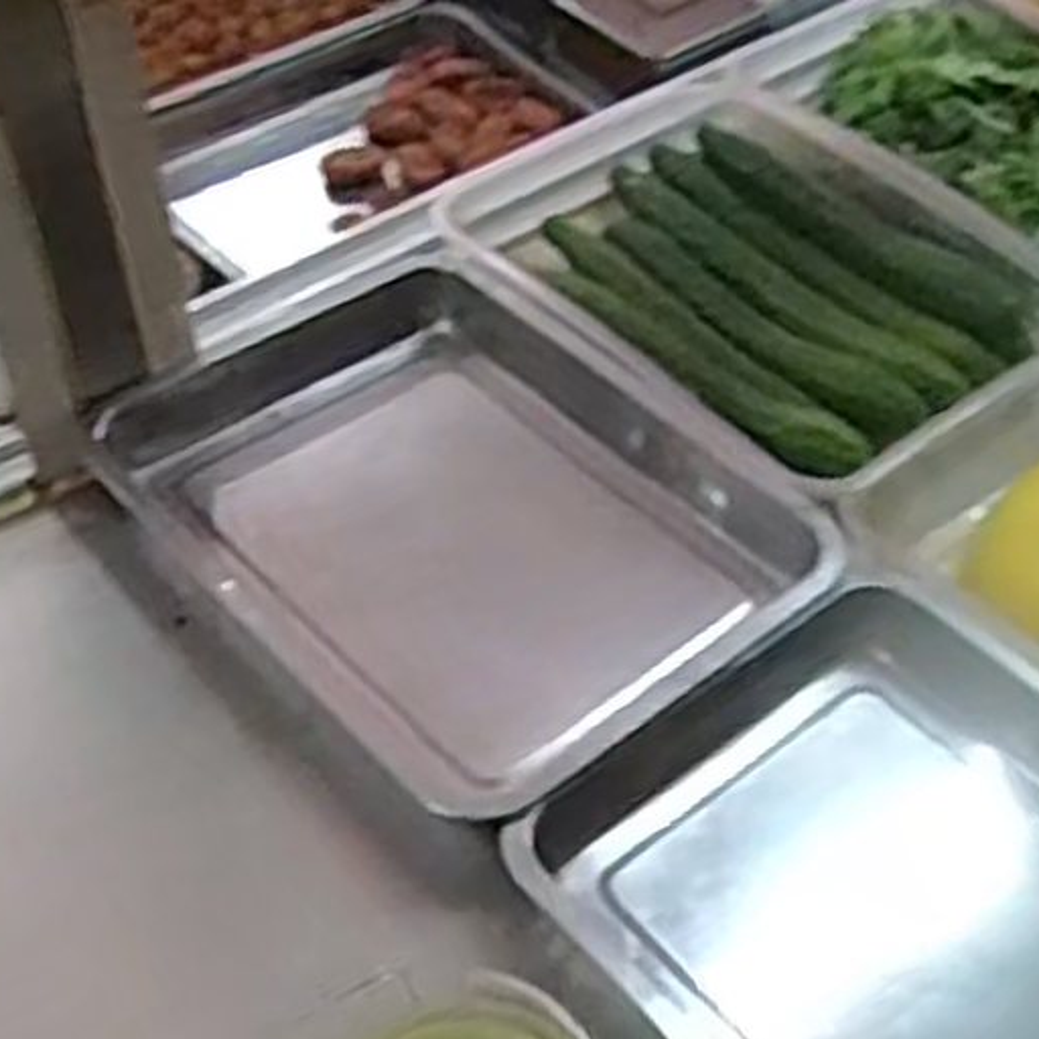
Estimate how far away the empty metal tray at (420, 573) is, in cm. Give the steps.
Edges: (92, 429), (840, 568)
Actual size ≈ 40.8 cm
Size in the image = √((840 − 92)² + (568 − 429)²) = 761 px
Focal length ≈ 1580 px
Depth = focal length × actual size ÷ size in the image = 1580 × 40.8 ÷ 761 = 84.7 cm
